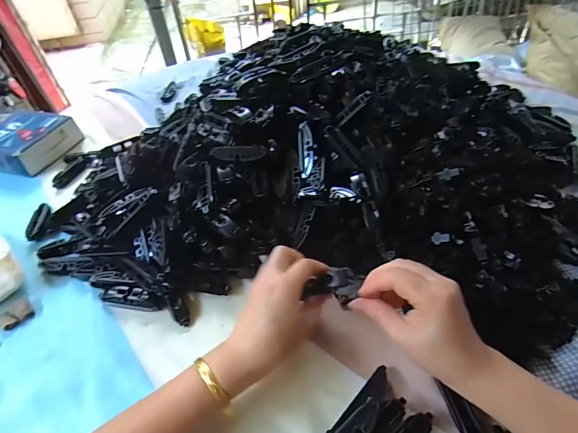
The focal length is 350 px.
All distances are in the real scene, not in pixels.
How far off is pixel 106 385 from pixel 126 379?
18 millimetres

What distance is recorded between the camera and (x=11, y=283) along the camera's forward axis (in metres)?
0.435

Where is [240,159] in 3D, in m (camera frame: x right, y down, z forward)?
(-0.063, -0.074, 0.454)

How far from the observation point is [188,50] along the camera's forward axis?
2546 mm

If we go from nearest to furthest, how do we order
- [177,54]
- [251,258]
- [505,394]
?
[505,394] < [251,258] < [177,54]

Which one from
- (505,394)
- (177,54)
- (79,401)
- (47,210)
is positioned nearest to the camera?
(505,394)

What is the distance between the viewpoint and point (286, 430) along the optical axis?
31.2cm

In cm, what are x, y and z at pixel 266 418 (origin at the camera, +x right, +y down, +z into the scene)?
(-2.0, 18.3, 32.0)

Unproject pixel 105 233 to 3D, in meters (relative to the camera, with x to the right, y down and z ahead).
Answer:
(-0.232, 0.022, 0.447)

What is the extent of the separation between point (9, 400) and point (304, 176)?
0.395m

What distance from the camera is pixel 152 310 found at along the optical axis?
40.8 centimetres

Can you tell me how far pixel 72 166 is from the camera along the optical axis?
2.070ft

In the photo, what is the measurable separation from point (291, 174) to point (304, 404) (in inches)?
10.55

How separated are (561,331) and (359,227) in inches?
8.84

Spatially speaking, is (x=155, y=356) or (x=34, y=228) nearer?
(x=155, y=356)

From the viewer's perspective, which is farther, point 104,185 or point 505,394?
point 104,185

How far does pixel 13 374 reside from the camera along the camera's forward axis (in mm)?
365

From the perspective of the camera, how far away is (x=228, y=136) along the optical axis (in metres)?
0.483

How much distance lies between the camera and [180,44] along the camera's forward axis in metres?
2.496

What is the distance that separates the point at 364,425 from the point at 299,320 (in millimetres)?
97

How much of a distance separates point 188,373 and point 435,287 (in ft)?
0.708

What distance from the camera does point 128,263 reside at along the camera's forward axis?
0.430 m

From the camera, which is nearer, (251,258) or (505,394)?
(505,394)
